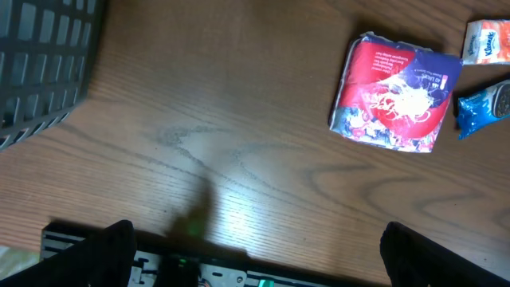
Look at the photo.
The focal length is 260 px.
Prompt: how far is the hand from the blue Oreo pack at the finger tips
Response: roughly 40.9 cm

